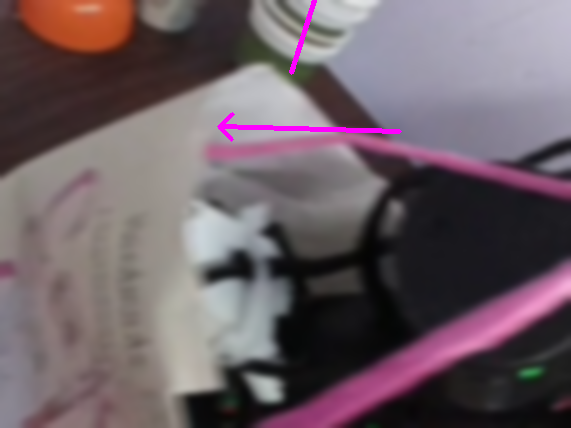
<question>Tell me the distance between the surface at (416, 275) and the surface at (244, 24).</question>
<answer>My estimate is 628 mm.</answer>
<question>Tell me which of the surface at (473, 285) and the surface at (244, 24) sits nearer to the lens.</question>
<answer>Closer: the surface at (473, 285)</answer>
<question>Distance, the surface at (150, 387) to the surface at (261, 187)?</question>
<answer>Somewhere around 88 mm.</answer>
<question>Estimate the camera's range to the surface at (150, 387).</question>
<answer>Looks like 158 mm.</answer>
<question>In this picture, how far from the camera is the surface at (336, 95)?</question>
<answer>That's 753 mm.</answer>
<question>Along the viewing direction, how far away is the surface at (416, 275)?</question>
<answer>Roughly 165 mm.</answer>
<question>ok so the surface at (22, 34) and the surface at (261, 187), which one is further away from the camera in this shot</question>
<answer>Probably the surface at (22, 34).</answer>
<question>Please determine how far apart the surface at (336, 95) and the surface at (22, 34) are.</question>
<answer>Somewhere around 357 mm.</answer>
